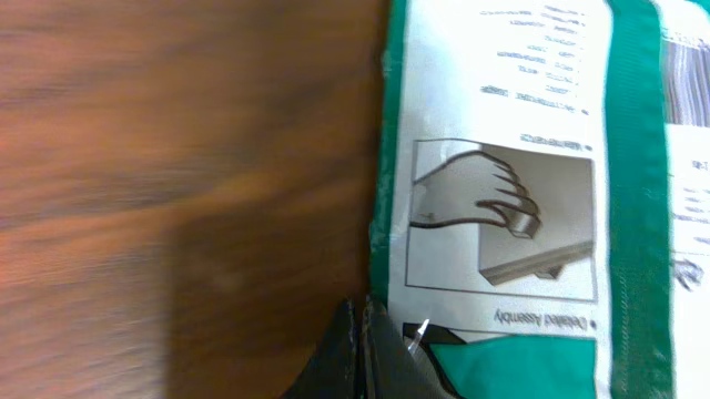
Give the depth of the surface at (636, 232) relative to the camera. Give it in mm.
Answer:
111 millimeters.
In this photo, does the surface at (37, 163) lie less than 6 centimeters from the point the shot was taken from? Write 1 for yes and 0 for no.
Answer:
0
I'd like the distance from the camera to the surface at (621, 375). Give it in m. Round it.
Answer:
0.10 meters.
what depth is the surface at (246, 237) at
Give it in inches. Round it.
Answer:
4 inches.
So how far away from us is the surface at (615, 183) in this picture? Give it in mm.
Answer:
113 millimeters.
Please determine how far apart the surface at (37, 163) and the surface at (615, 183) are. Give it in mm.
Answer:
166 millimeters.
